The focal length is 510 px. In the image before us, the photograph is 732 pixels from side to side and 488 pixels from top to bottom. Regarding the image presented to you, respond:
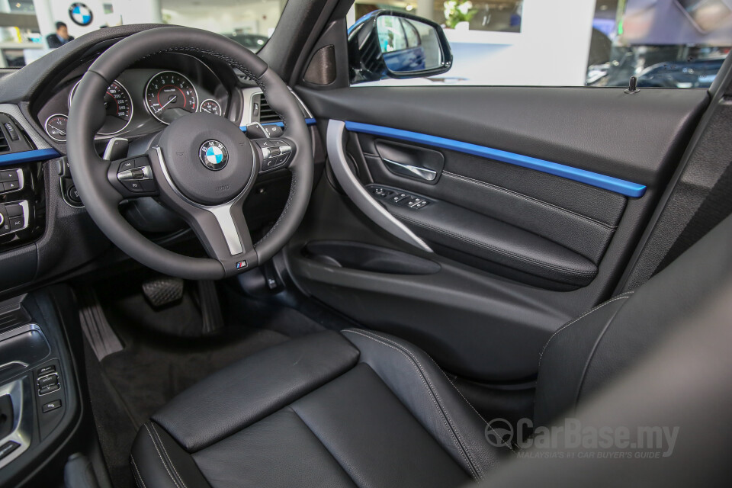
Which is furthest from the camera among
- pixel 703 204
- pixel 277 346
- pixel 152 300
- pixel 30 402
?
pixel 152 300

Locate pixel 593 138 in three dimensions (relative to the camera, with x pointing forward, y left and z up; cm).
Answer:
(109, -49, 23)

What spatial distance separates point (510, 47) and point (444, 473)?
237 centimetres

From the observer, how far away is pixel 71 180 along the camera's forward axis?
1120 mm

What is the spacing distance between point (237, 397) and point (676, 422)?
29.2 inches

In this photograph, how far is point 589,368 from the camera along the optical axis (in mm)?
659

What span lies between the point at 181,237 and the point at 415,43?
948 millimetres

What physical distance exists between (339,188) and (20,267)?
0.88 meters

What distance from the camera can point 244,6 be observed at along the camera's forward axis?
378 centimetres

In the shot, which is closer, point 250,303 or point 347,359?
point 347,359

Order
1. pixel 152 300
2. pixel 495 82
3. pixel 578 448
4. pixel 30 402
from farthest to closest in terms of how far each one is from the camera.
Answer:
pixel 152 300
pixel 495 82
pixel 30 402
pixel 578 448

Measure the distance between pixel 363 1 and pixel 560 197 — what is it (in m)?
0.81

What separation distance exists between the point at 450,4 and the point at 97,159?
1.83 meters

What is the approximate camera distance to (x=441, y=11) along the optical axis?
213 centimetres

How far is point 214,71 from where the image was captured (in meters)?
1.33

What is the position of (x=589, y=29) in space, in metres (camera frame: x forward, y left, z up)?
(1.96, -0.86, 0.82)

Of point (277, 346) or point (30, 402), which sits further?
point (277, 346)

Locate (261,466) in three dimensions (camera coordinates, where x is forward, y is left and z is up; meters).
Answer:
(0.85, 0.17, -0.37)

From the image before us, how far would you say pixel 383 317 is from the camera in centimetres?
152

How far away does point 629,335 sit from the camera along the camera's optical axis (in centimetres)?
61

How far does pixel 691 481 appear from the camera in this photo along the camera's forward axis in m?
0.46

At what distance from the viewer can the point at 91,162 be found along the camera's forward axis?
92cm
